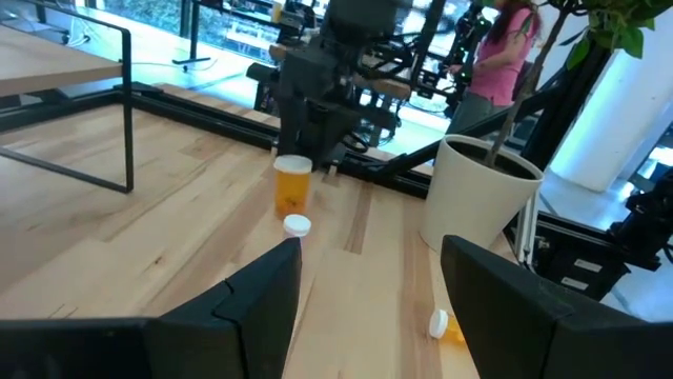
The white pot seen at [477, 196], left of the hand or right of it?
right
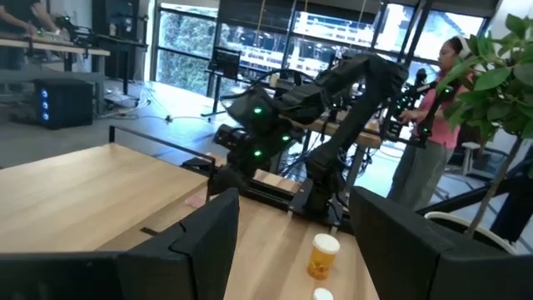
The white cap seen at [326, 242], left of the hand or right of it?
right
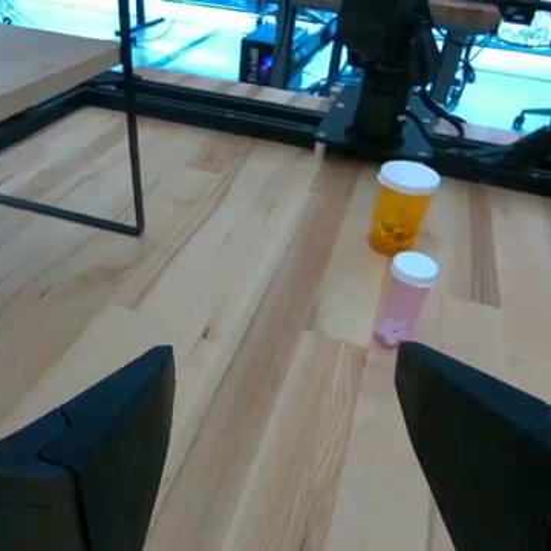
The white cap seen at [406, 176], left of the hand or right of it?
right
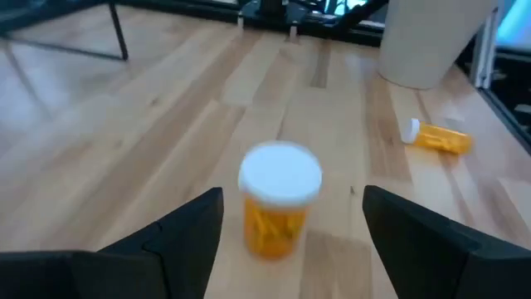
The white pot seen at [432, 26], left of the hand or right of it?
right
